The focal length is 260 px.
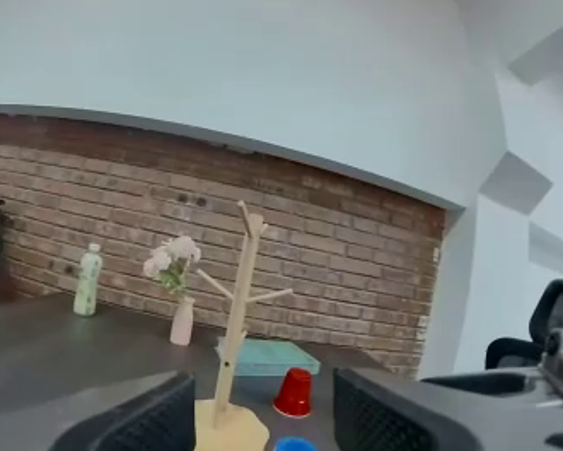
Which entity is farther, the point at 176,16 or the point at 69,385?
the point at 176,16

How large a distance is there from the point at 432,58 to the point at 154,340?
1.66 metres

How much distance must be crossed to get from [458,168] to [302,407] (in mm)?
1112

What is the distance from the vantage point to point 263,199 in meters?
0.97

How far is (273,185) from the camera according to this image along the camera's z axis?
3.241 ft

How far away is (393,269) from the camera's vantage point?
40.90 inches

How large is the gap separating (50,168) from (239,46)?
913 mm

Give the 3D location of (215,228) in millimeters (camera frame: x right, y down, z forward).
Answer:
(-242, 8, 927)

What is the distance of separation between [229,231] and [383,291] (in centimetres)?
67.0

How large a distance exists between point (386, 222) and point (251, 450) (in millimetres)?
967

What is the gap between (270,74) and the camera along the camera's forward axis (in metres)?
0.90

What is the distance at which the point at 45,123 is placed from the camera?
2.751 feet

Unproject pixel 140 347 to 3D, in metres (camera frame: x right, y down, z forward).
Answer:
(-0.351, 0.305, 0.550)

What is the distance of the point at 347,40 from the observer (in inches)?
38.77

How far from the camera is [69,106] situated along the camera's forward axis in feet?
2.44

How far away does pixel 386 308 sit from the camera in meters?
1.01

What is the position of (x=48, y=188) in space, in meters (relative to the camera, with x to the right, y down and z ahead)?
(-0.944, -0.164, 0.819)

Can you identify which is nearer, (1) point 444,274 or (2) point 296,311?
(2) point 296,311

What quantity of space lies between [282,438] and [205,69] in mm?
1094

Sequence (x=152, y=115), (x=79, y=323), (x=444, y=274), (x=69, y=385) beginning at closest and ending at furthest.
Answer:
1. (x=69, y=385)
2. (x=79, y=323)
3. (x=152, y=115)
4. (x=444, y=274)

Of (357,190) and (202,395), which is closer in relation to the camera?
(202,395)

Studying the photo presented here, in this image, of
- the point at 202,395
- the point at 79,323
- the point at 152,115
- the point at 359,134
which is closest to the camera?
the point at 202,395

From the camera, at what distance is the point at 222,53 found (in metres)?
0.87
